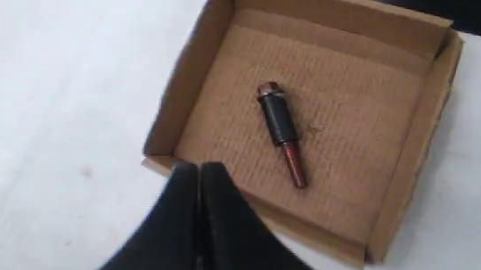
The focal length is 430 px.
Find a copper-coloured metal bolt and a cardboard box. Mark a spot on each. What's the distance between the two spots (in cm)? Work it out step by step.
Copper-coloured metal bolt: at (272, 101), depth ≈ 29.9 cm
Cardboard box: at (362, 68), depth ≈ 30.3 cm
Offset across the image ≈ 6.7 cm
Depth offset = 30.3 - 29.9 = 0.4 cm
Straight-line distance = √(offset across the image² + depth offset²) = √(6.7² + 0.4²) = 6.7 cm
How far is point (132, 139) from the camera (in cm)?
34.4
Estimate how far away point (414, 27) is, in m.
0.265
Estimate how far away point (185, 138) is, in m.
0.329
